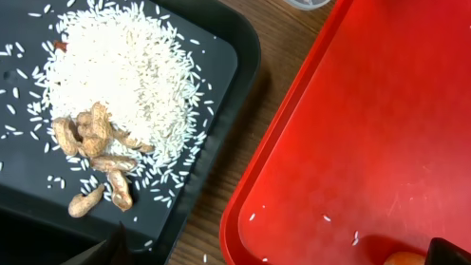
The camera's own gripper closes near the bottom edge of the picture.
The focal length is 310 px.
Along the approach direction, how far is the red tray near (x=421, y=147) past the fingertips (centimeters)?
16.0 cm

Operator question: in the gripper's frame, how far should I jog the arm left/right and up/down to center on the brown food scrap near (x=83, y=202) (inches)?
5.2 in to the left, 2.1 in down

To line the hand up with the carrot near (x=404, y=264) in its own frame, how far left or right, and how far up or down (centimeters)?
9.9 cm to the right, 11.6 cm down

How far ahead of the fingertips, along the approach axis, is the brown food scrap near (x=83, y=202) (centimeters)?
9.9 cm

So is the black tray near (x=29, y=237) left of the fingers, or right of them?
Left

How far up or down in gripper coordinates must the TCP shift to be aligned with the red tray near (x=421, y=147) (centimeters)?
4.3 cm down

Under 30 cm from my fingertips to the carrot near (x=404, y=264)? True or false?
True

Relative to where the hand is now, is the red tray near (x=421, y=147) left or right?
Right

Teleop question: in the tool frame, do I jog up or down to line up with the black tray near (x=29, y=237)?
Down

